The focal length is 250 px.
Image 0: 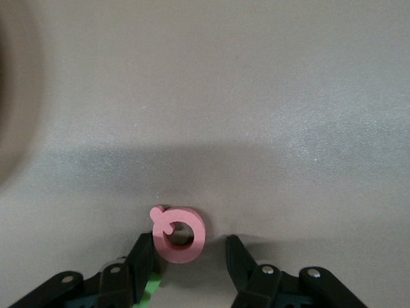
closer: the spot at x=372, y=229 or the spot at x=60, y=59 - the spot at x=372, y=229
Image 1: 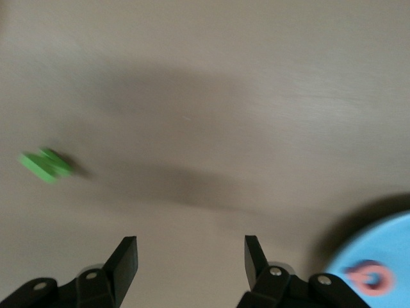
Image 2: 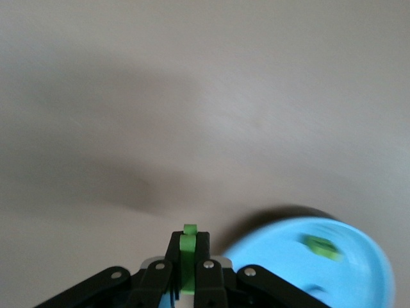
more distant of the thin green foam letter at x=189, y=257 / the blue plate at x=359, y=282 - the blue plate
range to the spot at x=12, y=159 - 20.1cm
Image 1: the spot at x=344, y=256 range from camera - 20.3cm
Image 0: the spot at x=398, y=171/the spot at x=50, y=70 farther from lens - the spot at x=50, y=70
